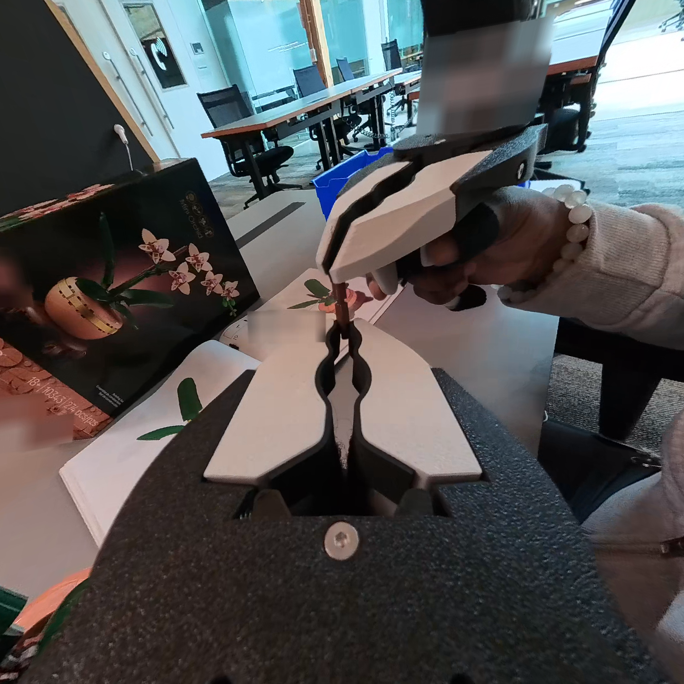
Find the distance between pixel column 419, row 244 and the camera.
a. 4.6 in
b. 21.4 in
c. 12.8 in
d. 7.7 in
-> a
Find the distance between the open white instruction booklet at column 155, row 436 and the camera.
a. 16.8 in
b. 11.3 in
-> b
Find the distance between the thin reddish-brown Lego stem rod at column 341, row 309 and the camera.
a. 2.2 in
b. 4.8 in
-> b
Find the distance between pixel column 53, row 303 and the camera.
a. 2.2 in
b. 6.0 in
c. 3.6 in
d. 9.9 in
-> d
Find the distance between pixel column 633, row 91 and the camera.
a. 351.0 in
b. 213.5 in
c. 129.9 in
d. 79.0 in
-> c
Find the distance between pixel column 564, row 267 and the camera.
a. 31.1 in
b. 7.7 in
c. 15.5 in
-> b
